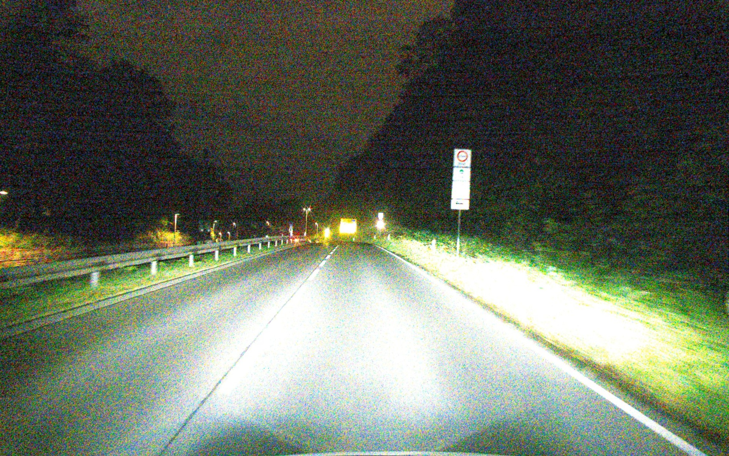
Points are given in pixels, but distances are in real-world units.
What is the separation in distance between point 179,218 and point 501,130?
2213 inches

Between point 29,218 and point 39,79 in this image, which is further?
point 29,218

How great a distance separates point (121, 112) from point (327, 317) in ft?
122

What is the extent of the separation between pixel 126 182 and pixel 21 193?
39.3 feet

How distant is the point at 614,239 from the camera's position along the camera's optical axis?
8.85 metres

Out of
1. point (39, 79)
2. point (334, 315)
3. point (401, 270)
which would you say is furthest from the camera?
point (39, 79)

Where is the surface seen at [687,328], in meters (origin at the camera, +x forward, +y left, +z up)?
(5.25, -2.72, -0.85)

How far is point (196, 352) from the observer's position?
24.6ft

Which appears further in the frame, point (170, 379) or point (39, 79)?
point (39, 79)

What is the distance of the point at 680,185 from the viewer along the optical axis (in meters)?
7.41

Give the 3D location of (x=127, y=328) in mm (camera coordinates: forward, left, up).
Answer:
(9355, 3717, -1513)

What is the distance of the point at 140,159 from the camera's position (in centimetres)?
4803

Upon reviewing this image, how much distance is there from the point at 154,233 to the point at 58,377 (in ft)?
198

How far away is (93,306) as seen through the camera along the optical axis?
11.1 m

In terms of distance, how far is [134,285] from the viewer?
47.0 ft

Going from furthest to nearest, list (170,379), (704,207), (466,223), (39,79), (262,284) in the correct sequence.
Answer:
(39,79)
(466,223)
(262,284)
(704,207)
(170,379)

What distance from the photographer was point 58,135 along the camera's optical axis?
36.3 meters

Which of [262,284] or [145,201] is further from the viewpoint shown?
[145,201]

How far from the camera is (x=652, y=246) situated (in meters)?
7.75

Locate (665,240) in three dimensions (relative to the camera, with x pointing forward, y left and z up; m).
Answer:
(6.99, -3.37, -0.17)

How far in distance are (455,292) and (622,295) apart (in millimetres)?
7437

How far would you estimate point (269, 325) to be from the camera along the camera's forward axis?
376 inches

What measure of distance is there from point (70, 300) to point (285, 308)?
397 cm
